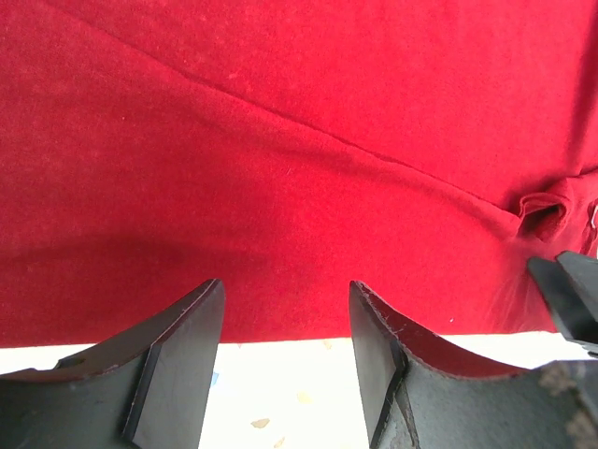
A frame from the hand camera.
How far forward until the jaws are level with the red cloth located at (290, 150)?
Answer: 2.6 in.
